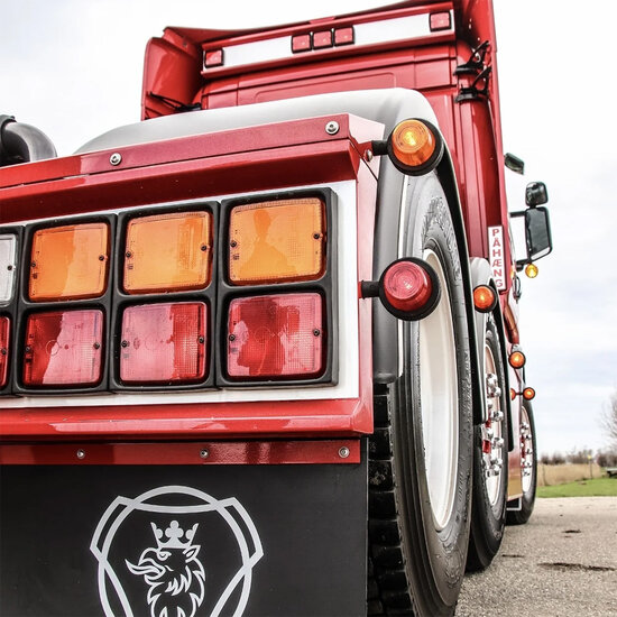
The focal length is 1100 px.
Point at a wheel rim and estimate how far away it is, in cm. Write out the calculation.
Position in the image: (439, 402)
Edge pixels: (432, 251), (441, 527)
Size in pixels = sqrt((441 - 432)**2 + (527 - 251)**2) = 276 px
True size ~ 56.1 cm
Distance from the camera = focal length * true size / size in pixels = 1100 * 56.1 / 276 = 223.6 cm
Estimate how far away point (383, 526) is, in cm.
167.6
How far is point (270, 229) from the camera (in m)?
1.596
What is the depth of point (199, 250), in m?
1.622
